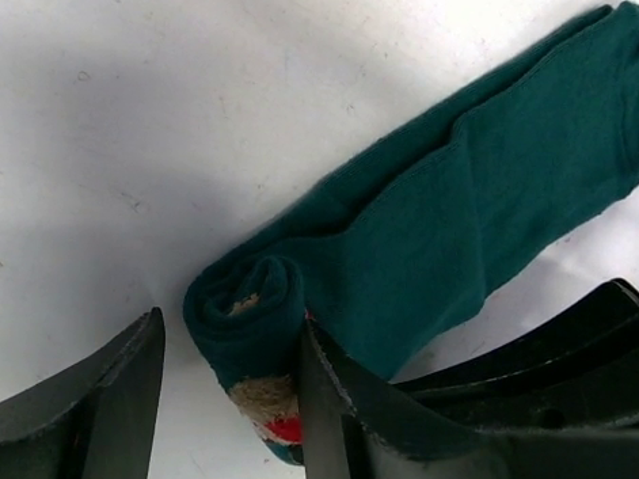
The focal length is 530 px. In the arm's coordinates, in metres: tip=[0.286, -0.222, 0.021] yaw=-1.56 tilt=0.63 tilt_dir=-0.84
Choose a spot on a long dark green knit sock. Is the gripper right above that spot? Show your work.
Long dark green knit sock: at (392, 253)
Where the gripper would land: (229, 327)
Gap right in the image ≈ 0.062 m
Gap up in the image ≈ 0.007 m
Image right, in the arm's axes = (cos(yaw), sin(yaw)) = (cos(-1.56), sin(-1.56)) = (0.011, -1.000)
Image up, in the arm's axes = (-sin(yaw), cos(yaw)) = (1.000, 0.011)
Move = gap right · image right + gap up · image up = 0.062 · (0.011, -1.000) + 0.007 · (1.000, 0.011) = (0.008, -0.062) m
Goal = tip + move = (0.286, -0.222) + (0.008, -0.062) = (0.294, -0.284) m
Length of the move = √(0.008² + (-0.062)²) = 0.063 m
Lined up (within 0.02 m)? 0.063 ≥ 0.02, so no
